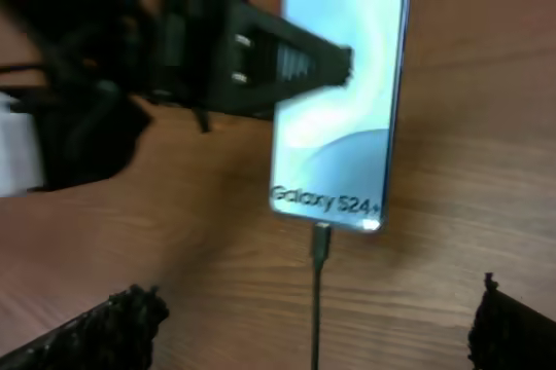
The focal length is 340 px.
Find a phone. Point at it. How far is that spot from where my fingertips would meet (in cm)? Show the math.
Where the fingertips would meet: pixel (319, 306), depth ≈ 9.5 cm
Phone: pixel (334, 138), depth ≈ 19.6 cm
Forward = object depth − fingertip depth = 19.6 − 9.5 = 10.1 cm
Right of the fingertips ≈ 0.8 cm
Down from the fingertips ≈ -6.1 cm
Distance = √(forward² + right² + down²) = √(10.1² + 0.8² + (-6.1)²) = 11.8 cm
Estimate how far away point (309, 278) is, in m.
0.367
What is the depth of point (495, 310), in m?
0.086
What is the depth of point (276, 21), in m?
0.189
